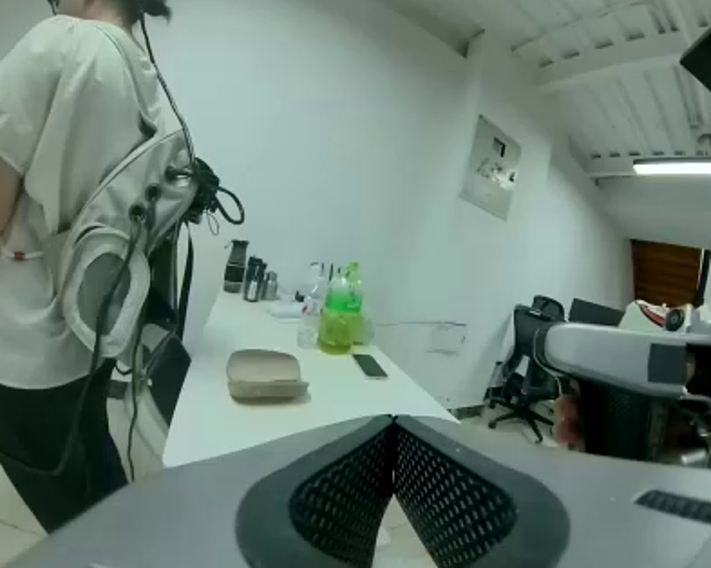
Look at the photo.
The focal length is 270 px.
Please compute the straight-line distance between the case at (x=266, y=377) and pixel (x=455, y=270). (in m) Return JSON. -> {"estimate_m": 1.39}
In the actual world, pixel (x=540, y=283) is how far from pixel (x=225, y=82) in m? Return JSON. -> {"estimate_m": 2.99}
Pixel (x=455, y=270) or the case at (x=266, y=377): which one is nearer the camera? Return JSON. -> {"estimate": "case at (x=266, y=377)"}
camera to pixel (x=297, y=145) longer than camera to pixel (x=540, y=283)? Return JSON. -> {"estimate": false}
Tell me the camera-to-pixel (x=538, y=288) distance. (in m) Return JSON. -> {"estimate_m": 2.38}
